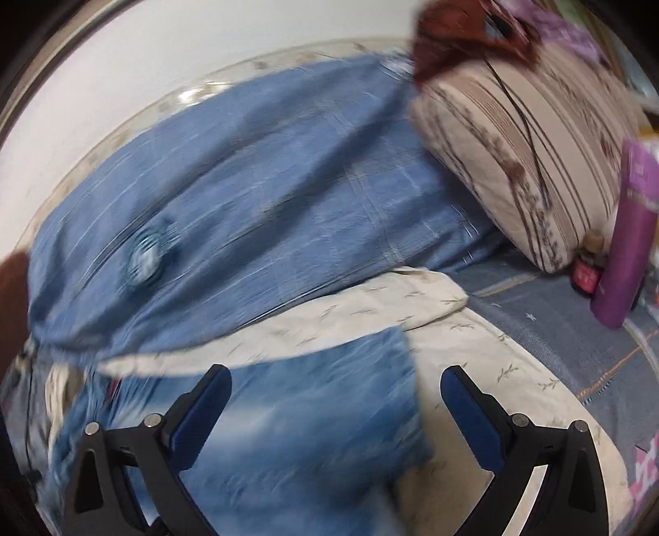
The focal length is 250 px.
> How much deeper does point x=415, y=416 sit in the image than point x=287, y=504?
0.049 m
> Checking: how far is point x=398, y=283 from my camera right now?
0.341 m
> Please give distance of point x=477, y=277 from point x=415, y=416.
0.270 m
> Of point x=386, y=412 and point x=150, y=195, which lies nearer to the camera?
point x=386, y=412
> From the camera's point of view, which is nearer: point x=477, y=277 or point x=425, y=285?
point x=425, y=285
